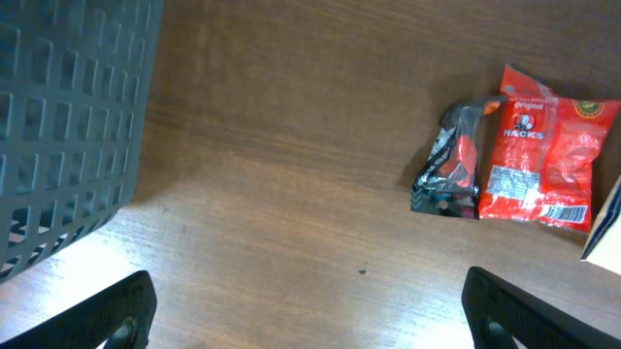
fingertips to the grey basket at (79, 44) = 0.247 m
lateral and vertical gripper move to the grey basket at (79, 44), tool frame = left by 0.167 m, up by 0.058 m
